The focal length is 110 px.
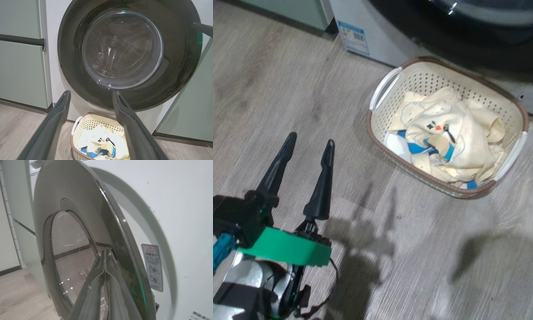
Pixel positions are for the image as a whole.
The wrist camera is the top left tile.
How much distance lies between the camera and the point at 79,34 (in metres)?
0.407

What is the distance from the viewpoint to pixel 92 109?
1.947ft

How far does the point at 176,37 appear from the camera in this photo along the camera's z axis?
374mm

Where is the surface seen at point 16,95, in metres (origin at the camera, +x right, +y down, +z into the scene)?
(-0.549, 0.100, 0.597)

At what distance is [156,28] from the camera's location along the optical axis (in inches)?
15.11

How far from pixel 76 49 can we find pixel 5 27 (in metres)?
0.338

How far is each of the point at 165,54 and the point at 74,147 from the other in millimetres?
480

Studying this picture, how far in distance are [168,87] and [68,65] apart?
1.339ft

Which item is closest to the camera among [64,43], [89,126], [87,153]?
[64,43]

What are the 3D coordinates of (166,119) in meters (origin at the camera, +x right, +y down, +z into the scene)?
(0.301, 0.199, 0.588)

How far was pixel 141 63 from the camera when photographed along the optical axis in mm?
469

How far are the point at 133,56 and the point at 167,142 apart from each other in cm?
59.2

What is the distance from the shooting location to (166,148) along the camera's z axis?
66.0 cm

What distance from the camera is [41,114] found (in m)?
0.688

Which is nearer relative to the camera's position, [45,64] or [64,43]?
[64,43]

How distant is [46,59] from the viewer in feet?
1.578

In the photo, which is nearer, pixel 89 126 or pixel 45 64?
pixel 45 64

